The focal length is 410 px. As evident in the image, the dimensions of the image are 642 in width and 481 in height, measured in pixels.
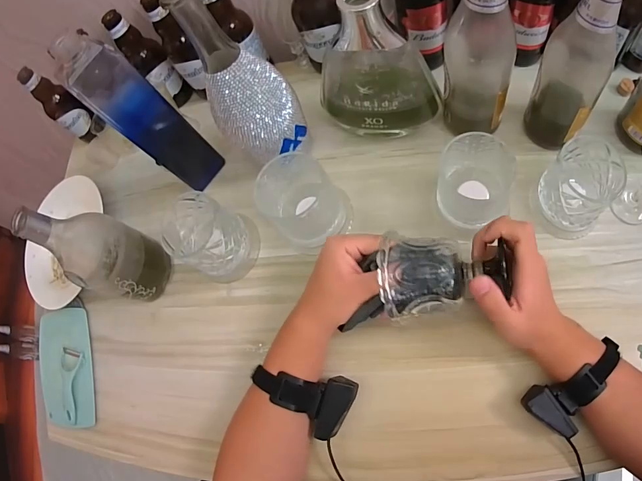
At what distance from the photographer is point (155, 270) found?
51.8cm

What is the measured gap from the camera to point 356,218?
0.494m

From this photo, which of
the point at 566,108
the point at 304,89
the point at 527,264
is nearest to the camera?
the point at 527,264

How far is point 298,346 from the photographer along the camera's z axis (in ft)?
1.339

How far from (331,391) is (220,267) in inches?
7.66

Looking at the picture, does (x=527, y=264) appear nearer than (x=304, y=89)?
Yes

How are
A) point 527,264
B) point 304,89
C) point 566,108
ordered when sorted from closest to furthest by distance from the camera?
point 527,264 < point 566,108 < point 304,89

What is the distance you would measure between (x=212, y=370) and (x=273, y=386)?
112 mm

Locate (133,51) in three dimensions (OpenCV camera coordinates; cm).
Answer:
(-28.2, -27.1, 50.0)

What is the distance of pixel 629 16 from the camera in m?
0.348

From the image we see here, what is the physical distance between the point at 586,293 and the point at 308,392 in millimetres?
333

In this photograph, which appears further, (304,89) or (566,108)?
(304,89)

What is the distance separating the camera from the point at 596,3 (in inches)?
9.38

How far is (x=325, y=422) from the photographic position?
40.1cm

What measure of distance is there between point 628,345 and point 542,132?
0.280 m

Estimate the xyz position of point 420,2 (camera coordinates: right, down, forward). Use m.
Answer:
(0.105, -0.286, 0.416)

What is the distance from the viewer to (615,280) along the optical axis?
0.385m

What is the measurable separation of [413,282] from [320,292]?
9.5 cm

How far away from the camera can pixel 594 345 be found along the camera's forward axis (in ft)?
1.095

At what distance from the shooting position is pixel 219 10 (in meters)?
0.456

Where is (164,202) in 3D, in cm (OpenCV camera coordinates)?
(-23.6, -5.9, 57.9)

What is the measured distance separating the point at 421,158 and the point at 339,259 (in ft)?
0.611
